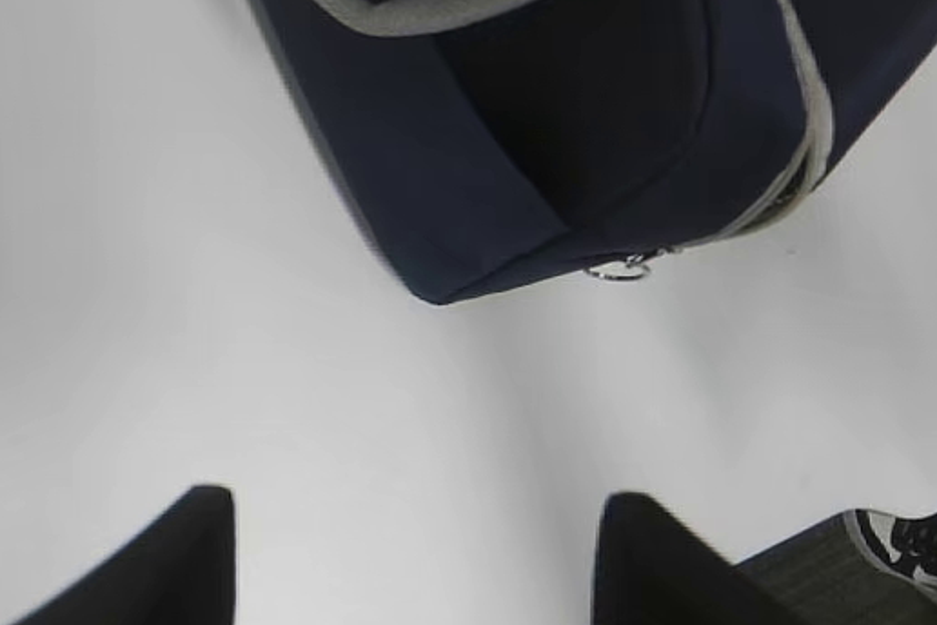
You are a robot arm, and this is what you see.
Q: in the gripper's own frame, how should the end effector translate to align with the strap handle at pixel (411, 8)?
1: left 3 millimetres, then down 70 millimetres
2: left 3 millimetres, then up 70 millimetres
2
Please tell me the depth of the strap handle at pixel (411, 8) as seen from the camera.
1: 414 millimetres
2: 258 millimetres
2
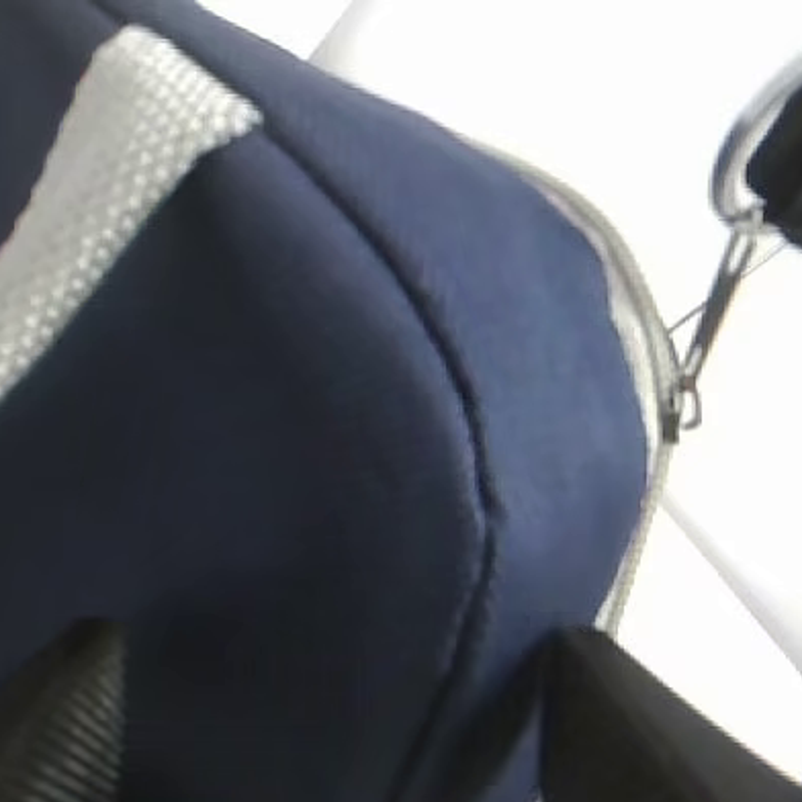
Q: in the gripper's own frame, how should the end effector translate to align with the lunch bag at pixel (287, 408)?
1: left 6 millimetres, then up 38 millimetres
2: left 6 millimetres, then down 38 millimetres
1
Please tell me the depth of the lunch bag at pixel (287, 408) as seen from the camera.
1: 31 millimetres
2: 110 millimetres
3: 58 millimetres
2
